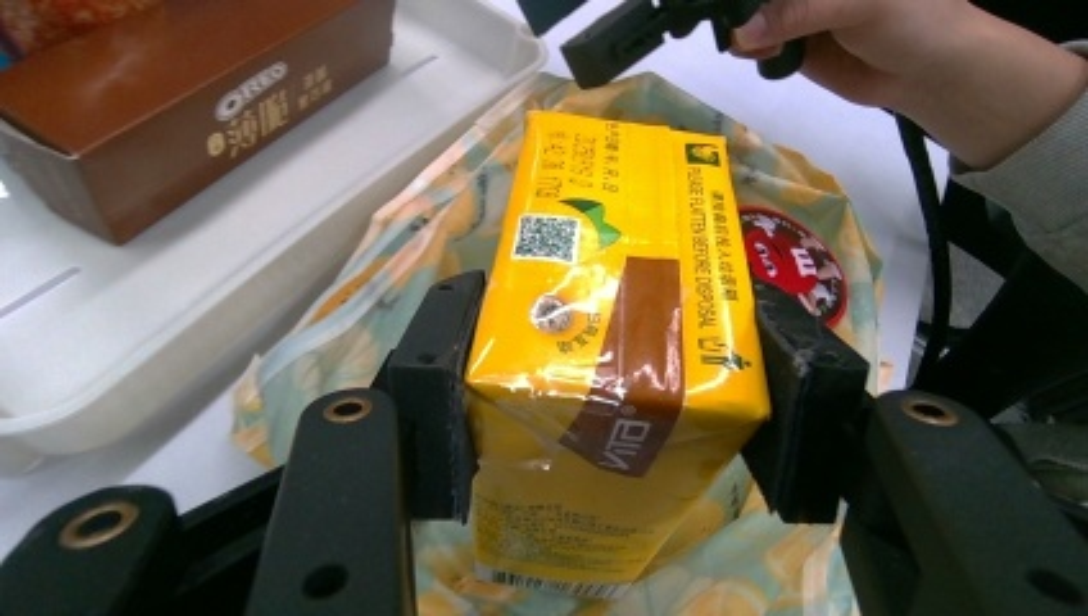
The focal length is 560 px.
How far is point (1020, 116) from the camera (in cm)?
27.2
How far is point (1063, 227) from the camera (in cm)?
30.9
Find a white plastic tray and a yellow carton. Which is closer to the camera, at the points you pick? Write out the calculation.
White plastic tray: pixel (137, 322), depth ≈ 22.0 cm
Yellow carton: pixel (617, 386), depth ≈ 7.9 cm
Compare the depths: 7.9 < 22.0
Answer: yellow carton
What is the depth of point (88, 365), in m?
0.21
